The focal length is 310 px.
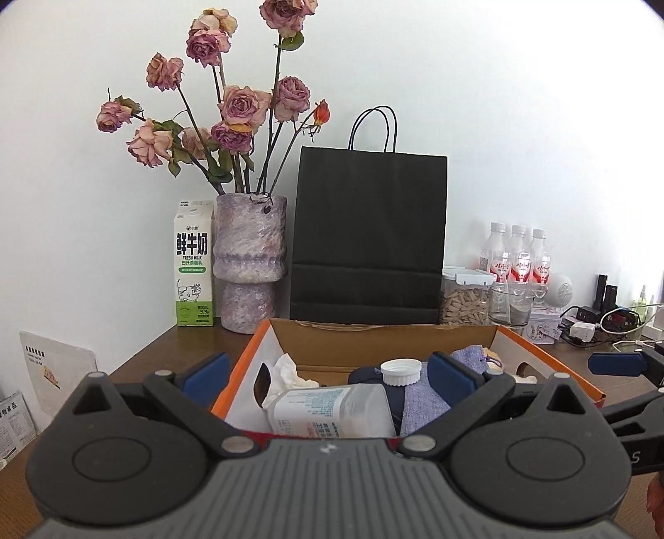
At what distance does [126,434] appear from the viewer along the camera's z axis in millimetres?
53

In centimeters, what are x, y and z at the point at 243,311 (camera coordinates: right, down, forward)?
(-14.9, 5.9, 52.2)

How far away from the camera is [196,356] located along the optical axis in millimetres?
419

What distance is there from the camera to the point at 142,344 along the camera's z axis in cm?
65.1

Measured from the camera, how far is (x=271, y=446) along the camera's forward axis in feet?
0.189

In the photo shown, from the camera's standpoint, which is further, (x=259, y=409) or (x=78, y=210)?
(x=78, y=210)

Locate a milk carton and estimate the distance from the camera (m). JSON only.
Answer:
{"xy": [193, 265], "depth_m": 0.524}

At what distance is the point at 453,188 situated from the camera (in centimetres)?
59.8

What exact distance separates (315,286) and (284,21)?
40.8 centimetres

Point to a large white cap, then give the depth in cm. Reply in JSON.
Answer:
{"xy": [401, 372], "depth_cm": 28.0}

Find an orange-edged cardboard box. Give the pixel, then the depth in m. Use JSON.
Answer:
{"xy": [243, 365], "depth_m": 0.260}

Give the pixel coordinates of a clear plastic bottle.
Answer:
(332,411)

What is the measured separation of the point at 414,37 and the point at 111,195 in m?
0.808

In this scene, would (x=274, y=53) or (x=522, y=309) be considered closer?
(x=522, y=309)

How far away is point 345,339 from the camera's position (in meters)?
0.393

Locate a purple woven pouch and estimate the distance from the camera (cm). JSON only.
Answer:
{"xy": [423, 400], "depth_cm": 25.0}

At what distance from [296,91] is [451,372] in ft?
1.431

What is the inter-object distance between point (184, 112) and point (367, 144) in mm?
408

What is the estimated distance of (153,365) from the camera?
373 mm

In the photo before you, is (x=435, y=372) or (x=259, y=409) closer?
(x=435, y=372)

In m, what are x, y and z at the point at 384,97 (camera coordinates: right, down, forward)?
(0.116, -0.381, 0.566)

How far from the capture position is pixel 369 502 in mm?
43

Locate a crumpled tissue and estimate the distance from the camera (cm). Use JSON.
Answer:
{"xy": [286, 371], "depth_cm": 32.5}
